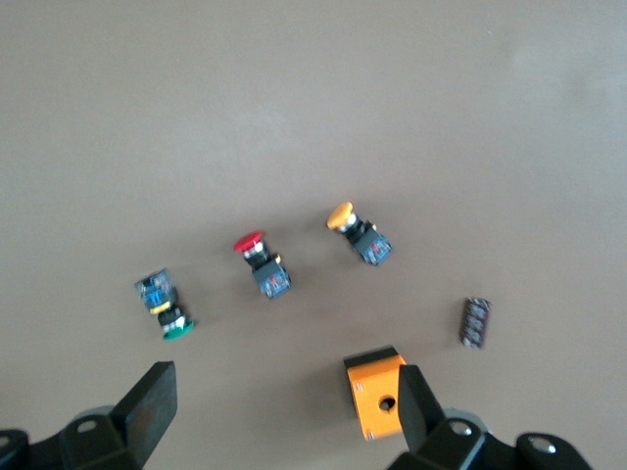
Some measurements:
**Check: pixel [178, 453] nearer than 700 mm to camera?**
Yes

**What's the camera depth reading for pixel [198, 136], in mm? No need to be exact.**
442

**Locate an orange box and estimate the distance from the camera (mm). Write absent for anything that's not in the picture.**
[372, 394], 454 mm

